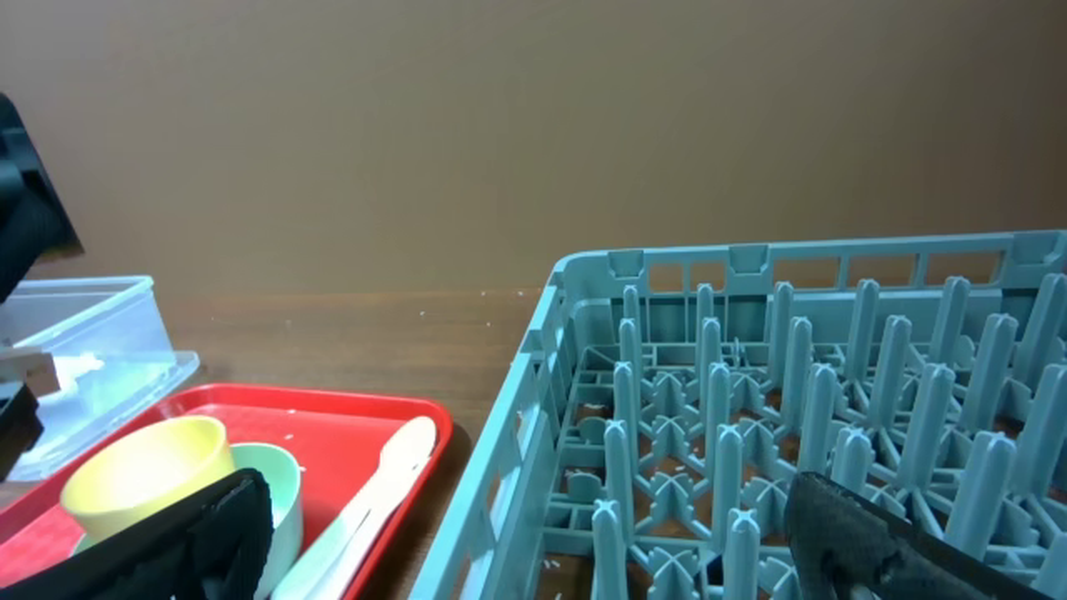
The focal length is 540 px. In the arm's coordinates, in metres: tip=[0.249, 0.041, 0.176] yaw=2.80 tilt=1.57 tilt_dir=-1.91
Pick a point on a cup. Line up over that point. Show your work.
Cup: pixel (144, 467)
Spot straight below the gripper: below the picture
Error right in the picture ≈ -0.225 m
Error up in the picture ≈ 0.152 m
Picture right, in the arm's axes = (cos(yaw), sin(yaw)) = (cos(2.80), sin(2.80)) = (-0.942, 0.335)
Picture up, in the arm's axes = (-sin(yaw), cos(yaw)) = (-0.335, -0.942)
Move = error right * picture right + error up * picture up = -0.225 * (-0.942, 0.335) + 0.152 * (-0.335, -0.942) = (0.161, -0.219) m
New position = tip + move = (0.249, 0.041) + (0.161, -0.219) = (0.410, -0.178) m
Distance to move = sqrt(0.161^2 + (-0.219)^2) = 0.272 m
Lined up before the move (within 0.02 m)? 0.272 >= 0.02, so no
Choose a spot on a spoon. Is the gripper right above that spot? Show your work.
Spoon: pixel (392, 467)
Spot straight below the gripper: below the picture
Error right in the picture ≈ -0.118 m
Error up in the picture ≈ 0.216 m
Picture right, in the arm's axes = (cos(yaw), sin(yaw)) = (cos(2.80), sin(2.80)) = (-0.942, 0.335)
Picture up, in the arm's axes = (-sin(yaw), cos(yaw)) = (-0.335, -0.942)
Move = error right * picture right + error up * picture up = -0.118 * (-0.942, 0.335) + 0.216 * (-0.335, -0.942) = (0.039, -0.243) m
New position = tip + move = (0.249, 0.041) + (0.039, -0.243) = (0.288, -0.202) m
Distance to move = sqrt(0.039^2 + (-0.243)^2) = 0.246 m
Lined up (within 0.02 m)? 0.246 >= 0.02, so no
